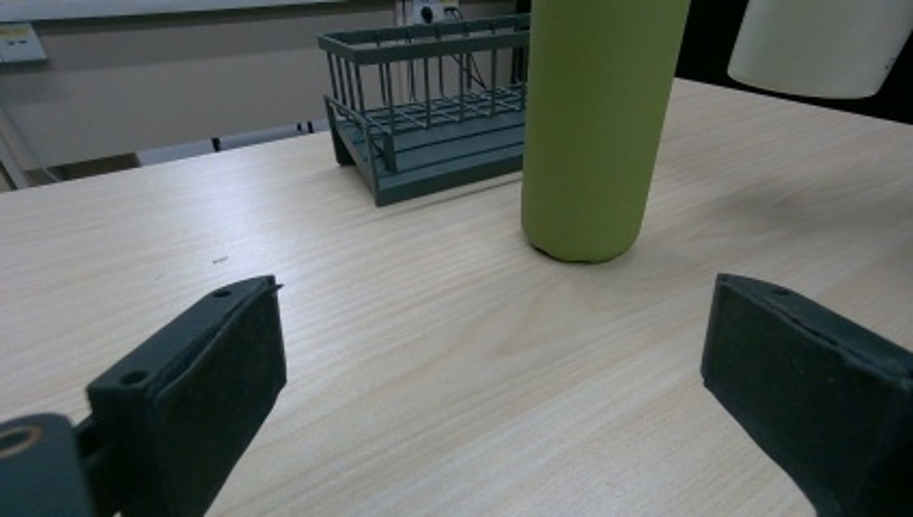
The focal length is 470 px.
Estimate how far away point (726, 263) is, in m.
0.260
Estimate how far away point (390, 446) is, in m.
0.167
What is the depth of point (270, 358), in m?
0.087
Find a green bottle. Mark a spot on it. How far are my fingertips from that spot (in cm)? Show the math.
Where the fingertips would meet: at (496, 289), depth ≈ 11.4 cm
Green bottle: at (604, 42), depth ≈ 19.7 cm
Ahead = object depth − fingertip depth = 19.7 − 11.4 = 8.3 cm
Right of the fingertips ≈ 5.3 cm
Down from the fingertips ≈ -9.9 cm
Straight-line distance = √(ahead² + right² + down²) = √(8.3² + 5.3² + (-9.9)²) = 14.0 cm
